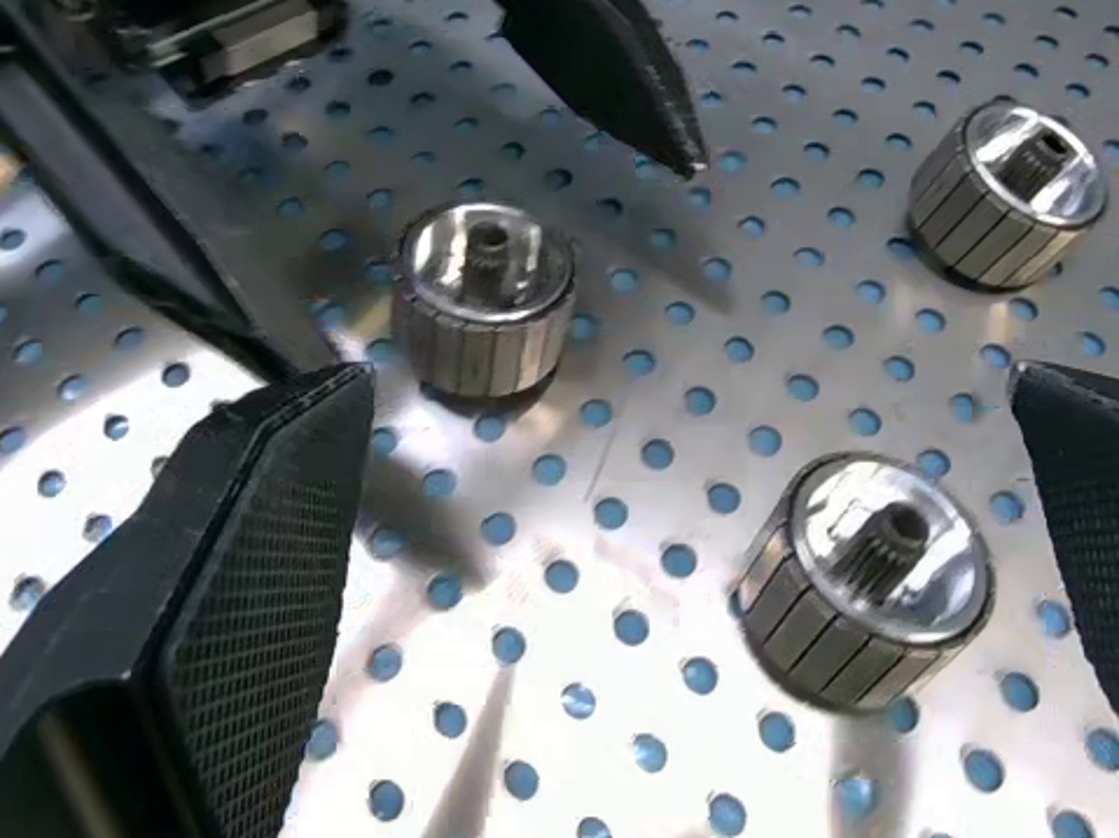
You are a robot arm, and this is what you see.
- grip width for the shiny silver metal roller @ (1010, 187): 39 millimeters
